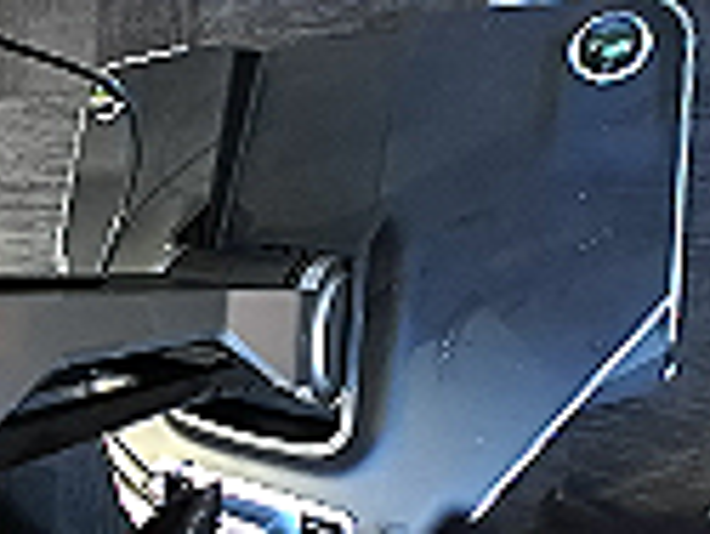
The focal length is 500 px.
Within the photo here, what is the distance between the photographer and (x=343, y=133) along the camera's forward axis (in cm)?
52.5

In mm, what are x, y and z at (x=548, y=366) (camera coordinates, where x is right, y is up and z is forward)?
(147, -77, 400)

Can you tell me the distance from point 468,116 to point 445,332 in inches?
7.47

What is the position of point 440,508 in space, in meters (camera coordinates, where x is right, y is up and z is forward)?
(0.068, -0.195, 0.408)

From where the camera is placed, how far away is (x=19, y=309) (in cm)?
17.6

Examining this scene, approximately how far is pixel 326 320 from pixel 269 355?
2.40 inches

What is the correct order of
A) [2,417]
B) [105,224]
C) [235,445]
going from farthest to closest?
[105,224], [235,445], [2,417]

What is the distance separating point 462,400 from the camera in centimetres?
41.5

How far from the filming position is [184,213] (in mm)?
537

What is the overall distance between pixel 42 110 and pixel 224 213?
71.7 cm

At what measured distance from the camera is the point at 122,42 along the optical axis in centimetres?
91.8

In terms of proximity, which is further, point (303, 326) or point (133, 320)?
point (303, 326)

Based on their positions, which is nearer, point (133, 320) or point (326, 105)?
point (133, 320)

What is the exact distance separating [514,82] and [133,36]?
79.4 centimetres

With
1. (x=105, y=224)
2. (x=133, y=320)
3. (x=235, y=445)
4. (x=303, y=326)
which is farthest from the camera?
(x=105, y=224)

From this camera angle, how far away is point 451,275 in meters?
0.433

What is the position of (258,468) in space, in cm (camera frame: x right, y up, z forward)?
(-9.0, -18.8, 45.2)

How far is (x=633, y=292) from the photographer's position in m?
0.389

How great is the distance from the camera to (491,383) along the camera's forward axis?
0.410m

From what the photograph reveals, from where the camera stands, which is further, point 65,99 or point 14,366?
point 65,99

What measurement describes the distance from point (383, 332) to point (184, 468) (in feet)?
0.796

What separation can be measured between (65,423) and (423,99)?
0.391 metres

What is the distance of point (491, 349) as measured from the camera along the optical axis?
414 mm
